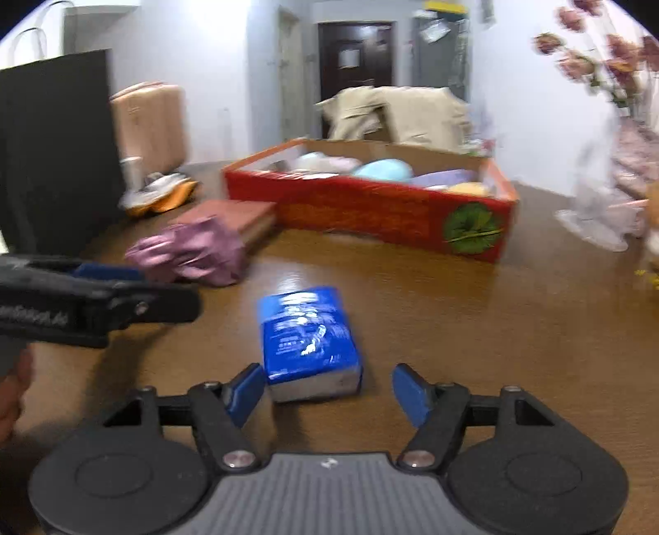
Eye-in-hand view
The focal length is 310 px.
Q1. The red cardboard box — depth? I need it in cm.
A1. approximately 29.4 cm

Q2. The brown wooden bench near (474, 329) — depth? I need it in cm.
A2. approximately 21.5 cm

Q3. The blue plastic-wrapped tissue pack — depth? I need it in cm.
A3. approximately 17.1 cm

